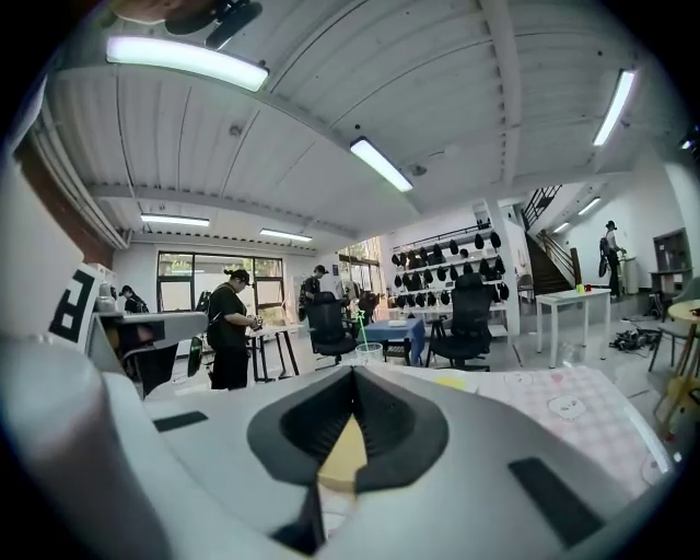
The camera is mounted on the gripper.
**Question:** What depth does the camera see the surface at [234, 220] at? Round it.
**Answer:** ~299 cm

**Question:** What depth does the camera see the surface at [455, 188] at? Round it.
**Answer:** ~276 cm

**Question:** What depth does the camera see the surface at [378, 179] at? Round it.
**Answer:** ~250 cm

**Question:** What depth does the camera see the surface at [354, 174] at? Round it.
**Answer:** ~231 cm

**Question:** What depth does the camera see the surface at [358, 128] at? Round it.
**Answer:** ~149 cm

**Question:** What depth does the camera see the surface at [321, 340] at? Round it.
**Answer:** ~218 cm

